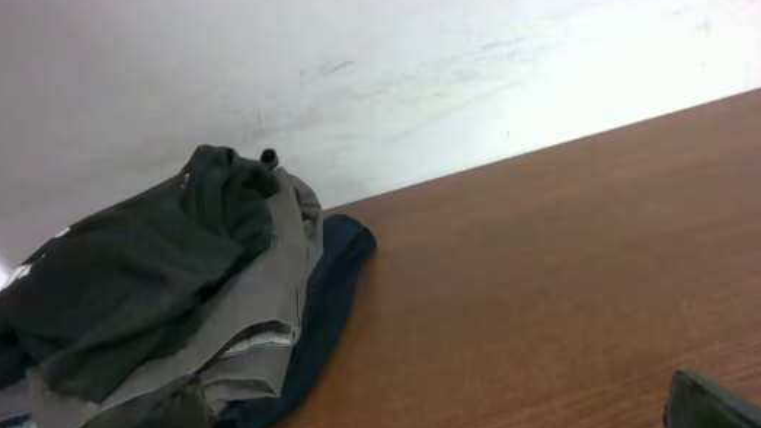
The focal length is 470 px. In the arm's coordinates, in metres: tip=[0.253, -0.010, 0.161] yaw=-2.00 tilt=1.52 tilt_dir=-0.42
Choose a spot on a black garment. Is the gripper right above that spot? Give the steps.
Black garment: pixel (88, 316)
Going straight down, the gripper lands: below the picture
Gap right in the picture: about -0.249 m
Gap up in the picture: about 0.170 m
Picture right, in the arm's axes = (cos(yaw), sin(yaw)) = (cos(-2.00), sin(-2.00)) = (-0.416, -0.909)
Picture up, in the arm's axes = (-sin(yaw), cos(yaw)) = (0.909, -0.416)
Move = gap right * picture right + gap up * picture up = -0.249 * (-0.416, -0.909) + 0.170 * (0.909, -0.416) = (0.258, 0.156) m
Goal = tip + move = (0.253, -0.010) + (0.258, 0.156) = (0.511, 0.146) m
Length of the move = sqrt(0.258^2 + 0.156^2) = 0.301 m
Lined up (within 0.02 m)? 0.301 >= 0.02, so no
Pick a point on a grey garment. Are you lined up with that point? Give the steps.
Grey garment: pixel (259, 300)
Going straight down, the gripper lands: below the picture
Gap right in the picture: about -0.147 m
Gap up in the picture: about 0.188 m
Picture right, in the arm's axes = (cos(yaw), sin(yaw)) = (cos(-2.00), sin(-2.00)) = (-0.416, -0.909)
Picture up, in the arm's axes = (-sin(yaw), cos(yaw)) = (0.909, -0.416)
Move = gap right * picture right + gap up * picture up = -0.147 * (-0.416, -0.909) + 0.188 * (0.909, -0.416) = (0.232, 0.055) m
Goal = tip + move = (0.253, -0.010) + (0.232, 0.055) = (0.485, 0.045) m
Length of the move = sqrt(0.232^2 + 0.055^2) = 0.238 m
Lined up (within 0.02 m)? 0.238 >= 0.02, so no
